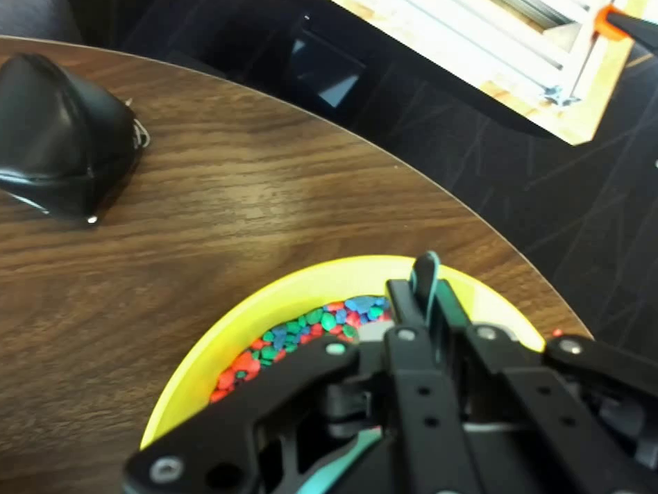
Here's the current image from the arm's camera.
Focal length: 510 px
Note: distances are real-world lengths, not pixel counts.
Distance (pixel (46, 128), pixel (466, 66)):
0.482 m
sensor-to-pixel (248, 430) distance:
0.093 m
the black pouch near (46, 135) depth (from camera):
0.180 m
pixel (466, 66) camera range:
0.561 m
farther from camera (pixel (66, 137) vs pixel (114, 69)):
Pixel (114, 69)
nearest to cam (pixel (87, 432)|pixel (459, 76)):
Pixel (87, 432)
